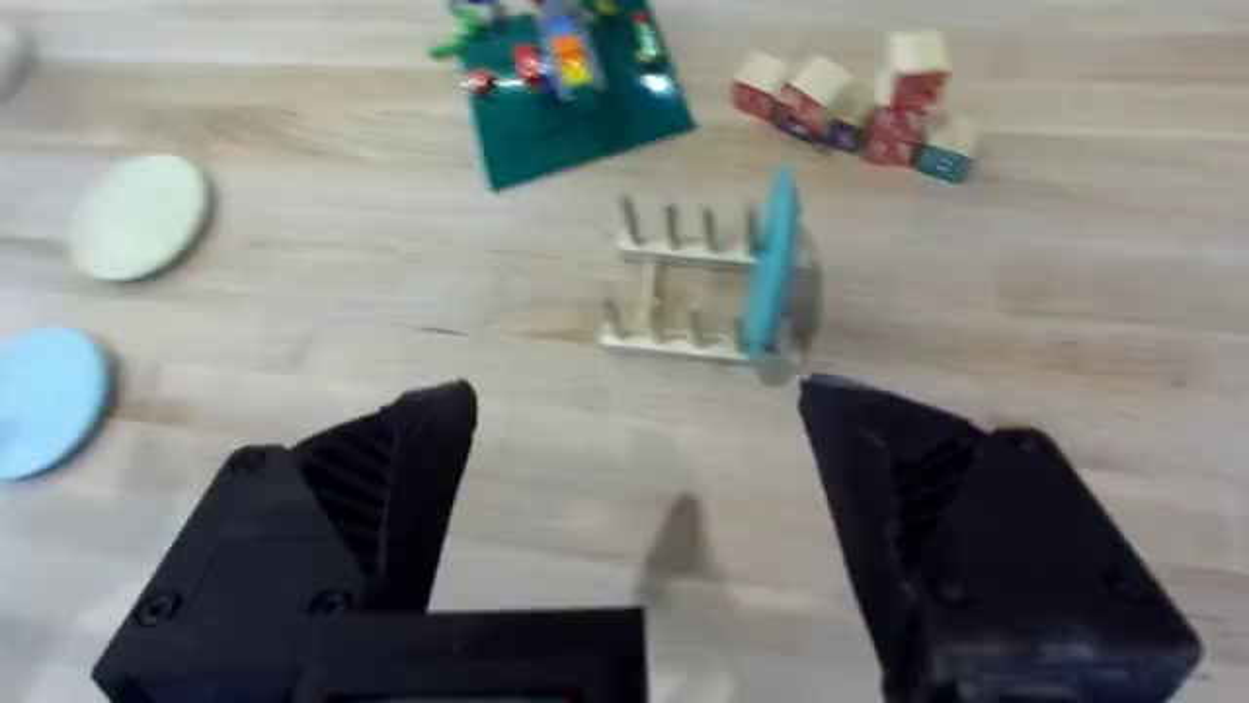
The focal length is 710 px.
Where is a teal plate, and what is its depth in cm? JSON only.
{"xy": [783, 278], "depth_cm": 35.7}
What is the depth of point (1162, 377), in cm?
41.1
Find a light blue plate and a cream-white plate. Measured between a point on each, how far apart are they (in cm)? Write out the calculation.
Light blue plate: at (41, 399), depth ≈ 52.1 cm
Cream-white plate: at (143, 215), depth ≈ 56.9 cm
Difference in the image plane ≈ 14.9 cm
Depth difference = 56.9 - 52.1 = 4.8 cm
Distance = sqrt(difference in the image plane^2 + depth difference^2) = sqrt(14.9^2 + 4.8^2) = 15.7 cm
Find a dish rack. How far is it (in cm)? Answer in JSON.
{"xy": [680, 293], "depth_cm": 47.7}
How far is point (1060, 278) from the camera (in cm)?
44.2
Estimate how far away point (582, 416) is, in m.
0.46
